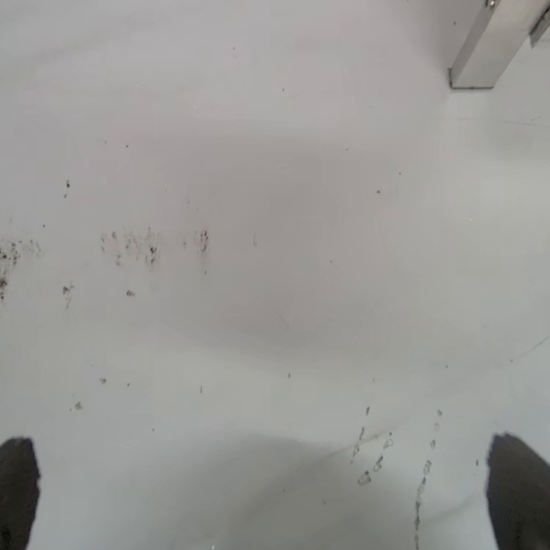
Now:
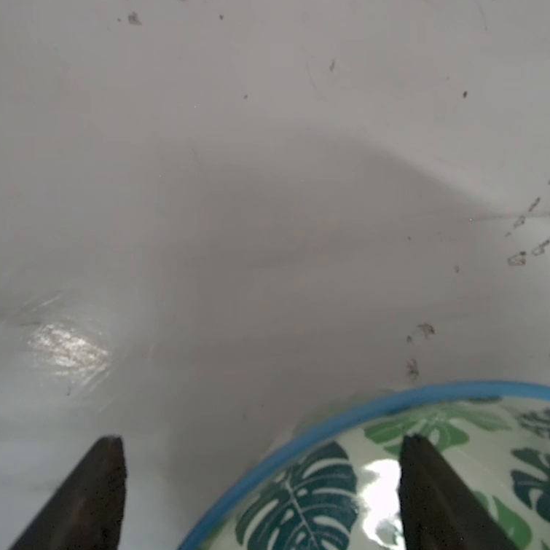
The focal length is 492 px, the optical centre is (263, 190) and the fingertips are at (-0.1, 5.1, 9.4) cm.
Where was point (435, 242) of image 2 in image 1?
[302, 486]
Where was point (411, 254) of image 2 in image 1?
[289, 501]
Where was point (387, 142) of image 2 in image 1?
[249, 426]
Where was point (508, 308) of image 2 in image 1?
[371, 519]
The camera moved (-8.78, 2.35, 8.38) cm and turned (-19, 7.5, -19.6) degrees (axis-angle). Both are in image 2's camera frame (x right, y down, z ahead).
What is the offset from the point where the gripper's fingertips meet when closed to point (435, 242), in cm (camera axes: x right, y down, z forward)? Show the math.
In image 1: (302, 486)
Lens distortion: small
Without the rotation = (302, 486) rotated by (19, -7.5, 19.6) degrees = (173, 285)
Shift in x = 173 - 435 = -262 px
Pixels from centre = 173 - 263 = -90 px
Depth = (focal length * move right - pixels from centre * move ahead) / shift = (492 * (-8.78) - (-90) * 8.38) / (-262) = (-4319.76 - (-754.2)) / (-262) = -3565.56 / (-262) = 13.6 cm
Right of the camera = (x - centre x) * depth / focal length = (435 - 263) * 13.6 / 492 = 4.8 cm
Down from the camera = (y - centre y) * depth / focal length = (242 - 190) * 13.6 / 492 = 1.4 cm
From the fingertips = (right, down, depth) - fingertips = (4.8, 1.4, 13.6) - (-0.1, 5.1, 9.4) = (4.9, -3.7, 4.2) cm
If I closed now, would that point be between the fingertips? no
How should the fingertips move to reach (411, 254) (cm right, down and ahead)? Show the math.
In image 1: (289, 501)
Lens distortion: small
Without the rotation = (289, 501) rotated by (19, -7.5, 19.6) degrees = (158, 293)
Shift in x = 158 - 411 = -253 px
Pixels from centre = 158 - 263 = -105 px
Depth = (focal length * move right - pixels from centre * move ahead) / shift = (492 * (-8.78) - (-105) * 8.38) / (-253) = (-4319.76 - (-879.9)) / (-253) = -3439.86 / (-253) = 13.6 cm
Right of the camera = (x - centre x) * depth / focal length = (411 - 263) * 13.6 / 492 = 4.1 cm
Down from the camera = (y - centre y) * depth / focal length = (254 - 190) * 13.6 / 492 = 1.8 cm
From the fingertips = (right, down, depth) - fingertips = (4.1, 1.8, 13.6) - (-0.1, 5.1, 9.4) = (4.2, -3.3, 4.2) cm
If I closed now, would that point be between the fingertips? no
